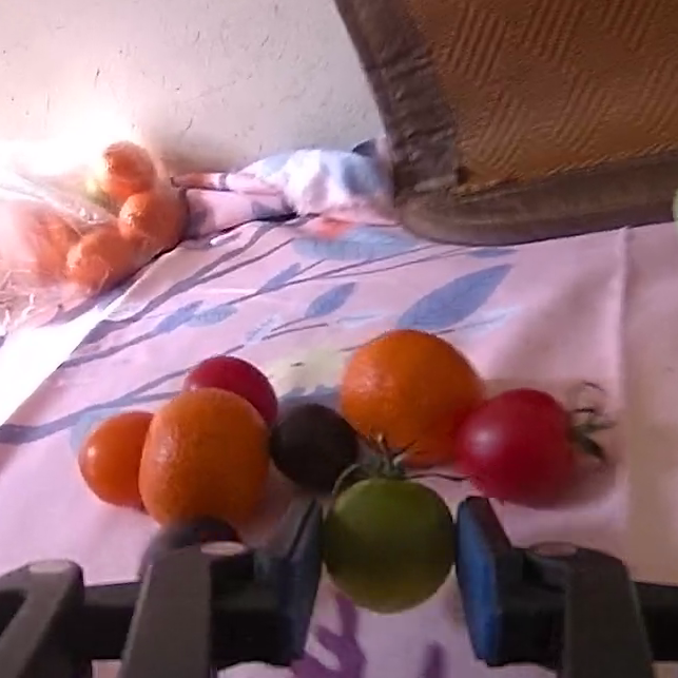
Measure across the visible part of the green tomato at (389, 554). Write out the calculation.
Real size ≈ 2.4 cm
Edges: (389, 478), (389, 613)
Size in the image = 613 − 478 = 135 px
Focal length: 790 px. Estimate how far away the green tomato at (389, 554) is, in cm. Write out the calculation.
Depth = focal length × real size / size in the image = 790 × 2.4 / 135 = 14.0 cm
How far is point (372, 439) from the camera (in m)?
0.202
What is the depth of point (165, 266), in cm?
40.6
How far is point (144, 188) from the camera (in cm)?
43.6
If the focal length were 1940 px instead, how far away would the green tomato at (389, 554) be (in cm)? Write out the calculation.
Depth = focal length × real size / size in the image = 1940 × 2.4 / 135 = 34.5 cm
